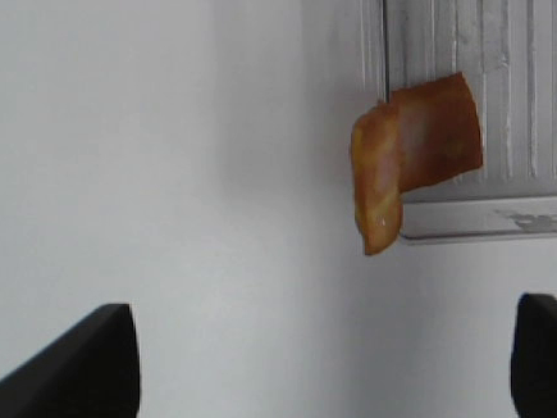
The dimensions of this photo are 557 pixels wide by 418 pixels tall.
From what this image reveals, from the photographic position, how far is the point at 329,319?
0.28 m

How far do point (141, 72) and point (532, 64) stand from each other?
0.549ft

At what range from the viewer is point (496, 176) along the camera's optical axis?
273mm

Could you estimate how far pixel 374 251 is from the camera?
191mm

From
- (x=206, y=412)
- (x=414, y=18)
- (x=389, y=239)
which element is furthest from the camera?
(x=206, y=412)

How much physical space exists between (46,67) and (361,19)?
0.13 metres

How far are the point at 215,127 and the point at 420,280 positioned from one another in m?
0.11

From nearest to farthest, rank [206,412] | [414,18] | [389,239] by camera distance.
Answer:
1. [389,239]
2. [414,18]
3. [206,412]

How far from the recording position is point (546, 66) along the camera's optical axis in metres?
0.27

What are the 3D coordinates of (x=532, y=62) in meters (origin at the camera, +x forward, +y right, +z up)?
(0.266, 0.110, 0.063)

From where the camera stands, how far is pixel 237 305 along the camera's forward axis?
0.28m

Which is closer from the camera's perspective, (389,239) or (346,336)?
(389,239)

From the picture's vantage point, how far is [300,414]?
0.948 feet

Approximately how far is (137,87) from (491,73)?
151mm

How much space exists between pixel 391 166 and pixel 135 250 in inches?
5.11

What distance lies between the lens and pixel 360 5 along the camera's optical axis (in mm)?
263

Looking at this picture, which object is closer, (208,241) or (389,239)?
(389,239)

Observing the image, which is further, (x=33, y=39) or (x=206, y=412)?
(x=206, y=412)

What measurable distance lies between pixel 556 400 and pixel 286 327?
0.19m

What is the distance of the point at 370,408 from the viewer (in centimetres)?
28.8

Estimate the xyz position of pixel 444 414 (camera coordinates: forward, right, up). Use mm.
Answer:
(288, 76, -93)

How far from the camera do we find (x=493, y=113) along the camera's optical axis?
0.27 meters

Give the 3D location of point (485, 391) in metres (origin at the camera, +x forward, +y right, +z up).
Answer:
(0.287, 0.094, -0.083)
